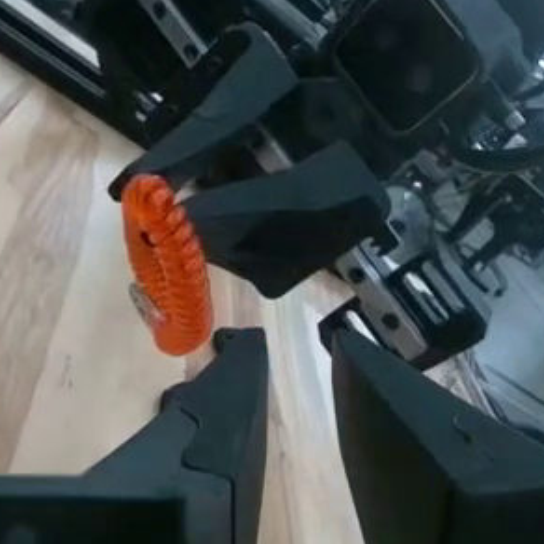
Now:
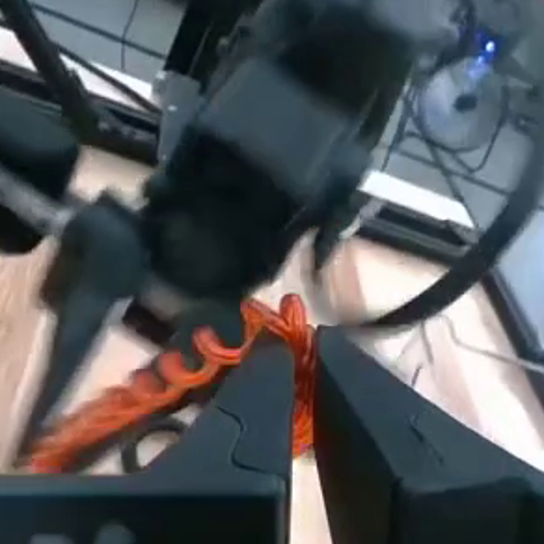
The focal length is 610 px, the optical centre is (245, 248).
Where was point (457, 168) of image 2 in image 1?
hidden
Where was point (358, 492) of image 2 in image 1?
on the gripper
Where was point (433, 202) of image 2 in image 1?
hidden
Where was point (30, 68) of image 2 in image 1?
[72, 50]
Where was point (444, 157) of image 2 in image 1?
hidden
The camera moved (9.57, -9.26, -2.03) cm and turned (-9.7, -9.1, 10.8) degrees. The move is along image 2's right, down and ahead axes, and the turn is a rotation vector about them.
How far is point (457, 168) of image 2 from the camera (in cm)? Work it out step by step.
Match in image 1: hidden, so can't triangulate
Depth ≈ 318.6 cm
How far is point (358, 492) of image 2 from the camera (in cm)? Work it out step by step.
Match in image 1: it moves with the camera, so can't triangulate
Depth ≈ 7.2 cm
